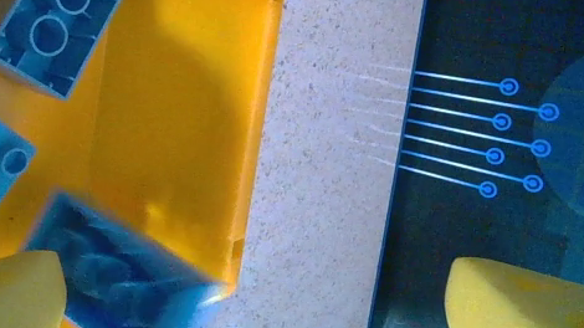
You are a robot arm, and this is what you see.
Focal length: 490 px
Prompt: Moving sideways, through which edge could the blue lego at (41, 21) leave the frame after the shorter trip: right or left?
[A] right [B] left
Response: [B] left

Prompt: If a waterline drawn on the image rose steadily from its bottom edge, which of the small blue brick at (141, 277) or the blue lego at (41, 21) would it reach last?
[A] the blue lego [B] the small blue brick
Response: [A] the blue lego

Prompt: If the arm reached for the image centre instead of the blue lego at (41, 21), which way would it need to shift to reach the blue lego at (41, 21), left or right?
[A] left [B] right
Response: [A] left

